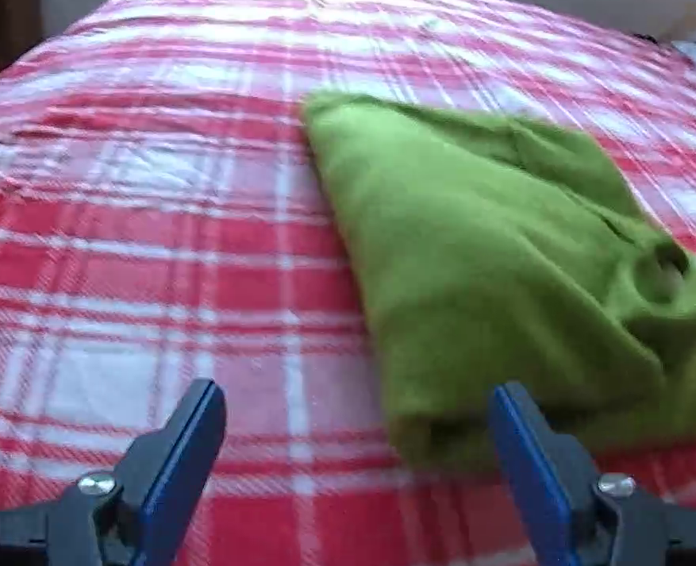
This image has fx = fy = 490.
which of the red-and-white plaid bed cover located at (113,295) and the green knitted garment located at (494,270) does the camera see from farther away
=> the red-and-white plaid bed cover
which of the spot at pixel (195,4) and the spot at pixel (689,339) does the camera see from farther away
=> the spot at pixel (195,4)
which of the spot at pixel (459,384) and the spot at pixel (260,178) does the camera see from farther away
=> the spot at pixel (260,178)
